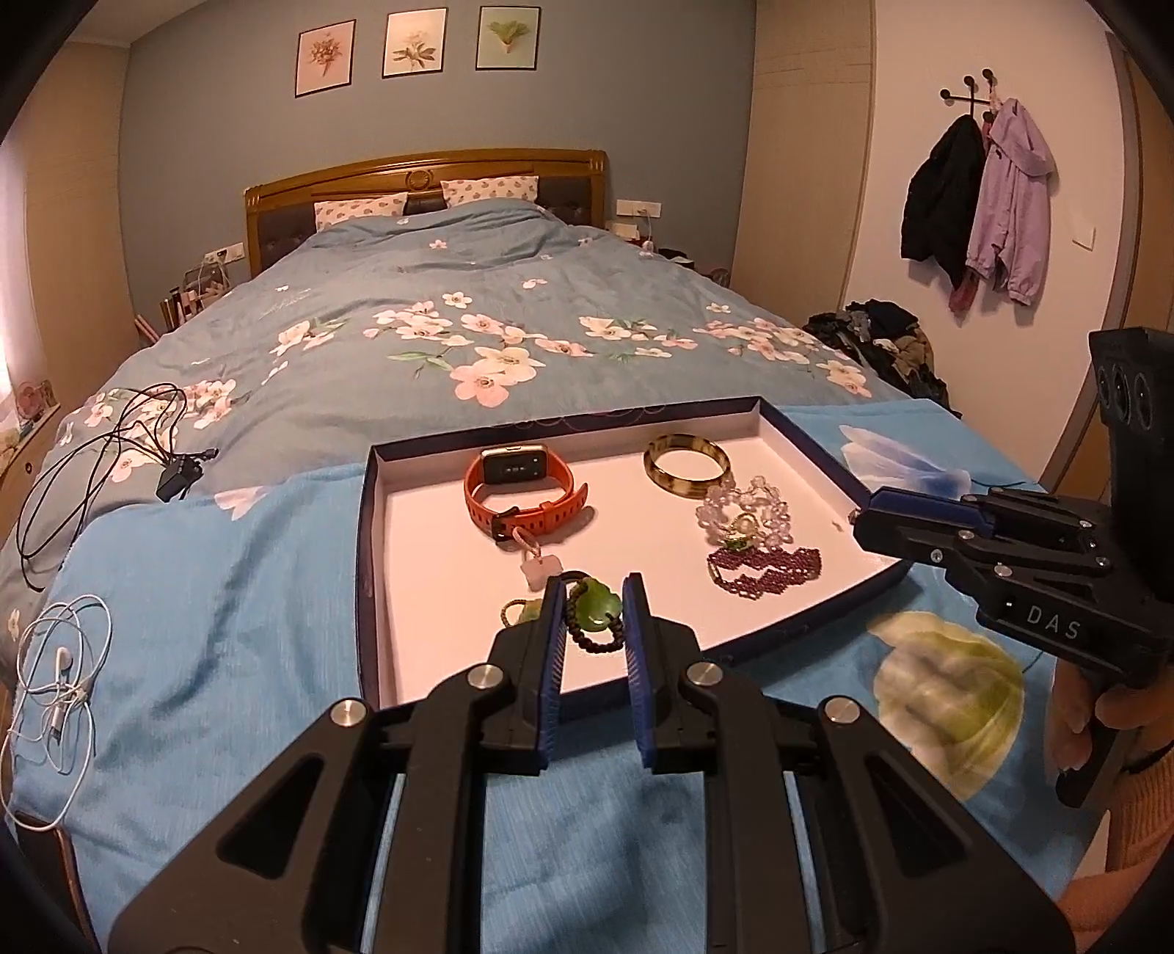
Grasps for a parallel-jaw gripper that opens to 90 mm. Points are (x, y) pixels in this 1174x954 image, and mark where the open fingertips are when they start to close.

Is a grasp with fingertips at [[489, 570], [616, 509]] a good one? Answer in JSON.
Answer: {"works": false, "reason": "slips"}

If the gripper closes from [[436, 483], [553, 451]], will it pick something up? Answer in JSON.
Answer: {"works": false, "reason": "slips"}

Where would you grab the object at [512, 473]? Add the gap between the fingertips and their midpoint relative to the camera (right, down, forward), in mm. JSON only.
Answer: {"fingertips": [[451, 500], [599, 493]], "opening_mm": 90, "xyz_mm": [-40, 14, 269]}

